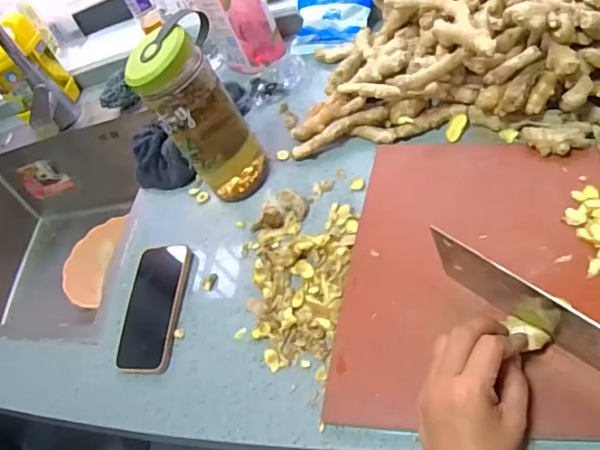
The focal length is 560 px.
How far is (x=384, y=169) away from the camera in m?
0.58

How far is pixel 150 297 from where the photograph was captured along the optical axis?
24.03 inches

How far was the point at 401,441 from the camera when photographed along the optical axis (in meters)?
0.42

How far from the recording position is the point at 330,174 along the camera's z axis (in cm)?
61.7

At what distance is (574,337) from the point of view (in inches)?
15.76

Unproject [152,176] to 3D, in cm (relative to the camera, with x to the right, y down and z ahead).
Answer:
(-19.8, -6.5, 71.6)

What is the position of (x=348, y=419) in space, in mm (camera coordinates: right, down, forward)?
(36, 163, 449)

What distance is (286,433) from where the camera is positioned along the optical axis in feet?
1.54

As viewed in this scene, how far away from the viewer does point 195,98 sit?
0.54 m

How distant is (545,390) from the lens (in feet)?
1.27

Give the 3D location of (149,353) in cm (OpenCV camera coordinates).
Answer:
(-16.8, 12.9, 57.3)

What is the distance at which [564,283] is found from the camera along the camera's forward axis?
42.8cm
